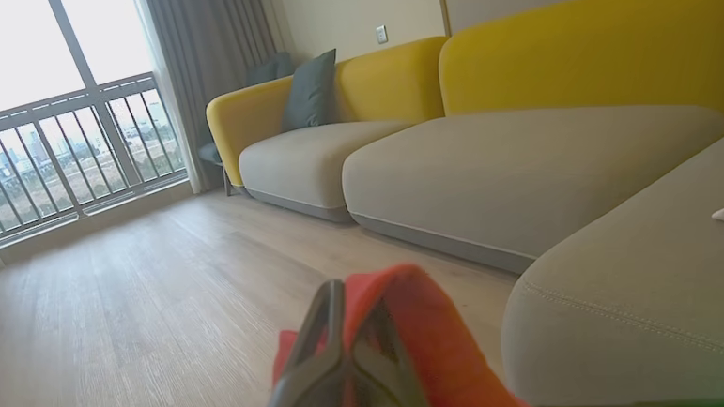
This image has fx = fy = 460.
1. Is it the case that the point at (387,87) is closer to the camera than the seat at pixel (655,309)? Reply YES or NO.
NO
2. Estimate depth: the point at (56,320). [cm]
It's roughly 187.2 centimetres from the lens.
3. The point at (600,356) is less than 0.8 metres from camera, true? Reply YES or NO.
YES
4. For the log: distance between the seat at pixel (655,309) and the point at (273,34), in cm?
Estimated: 385.1 centimetres.
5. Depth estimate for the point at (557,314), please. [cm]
The depth is 59.9 centimetres.
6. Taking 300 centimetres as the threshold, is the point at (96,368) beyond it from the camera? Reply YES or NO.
NO
